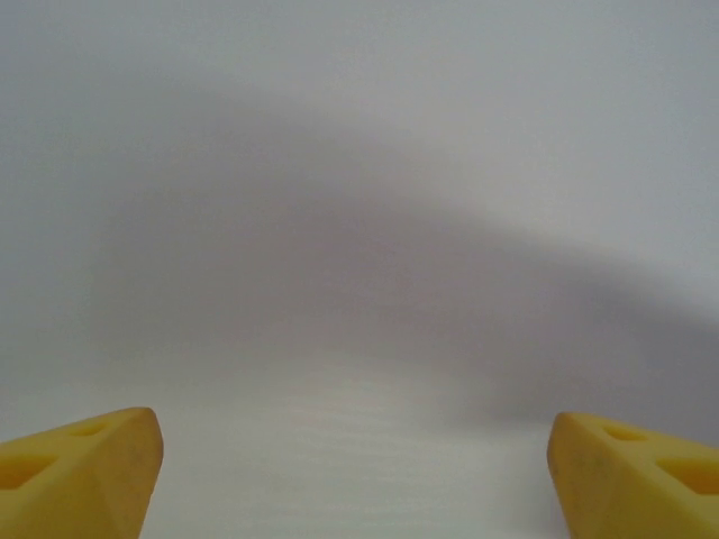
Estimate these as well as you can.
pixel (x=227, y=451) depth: 0.139 m
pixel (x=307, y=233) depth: 0.162 m
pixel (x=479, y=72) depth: 0.208 m
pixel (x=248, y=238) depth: 0.153 m
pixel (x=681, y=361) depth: 0.225 m
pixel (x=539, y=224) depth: 0.205 m
